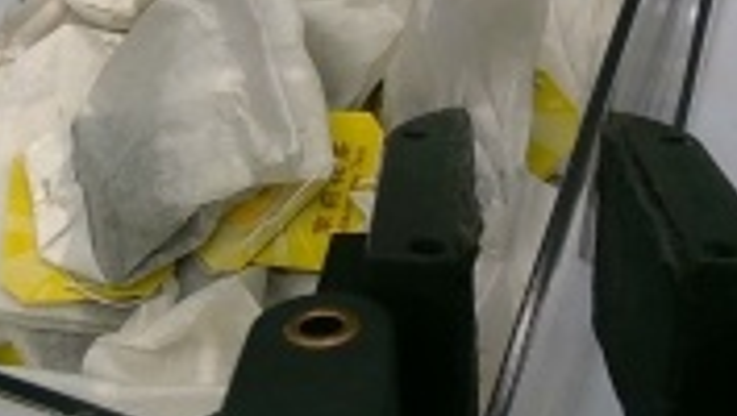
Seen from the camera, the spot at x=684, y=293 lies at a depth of 74 mm.
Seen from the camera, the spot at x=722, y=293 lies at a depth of 73 mm.
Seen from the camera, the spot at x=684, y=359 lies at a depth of 75 mm.
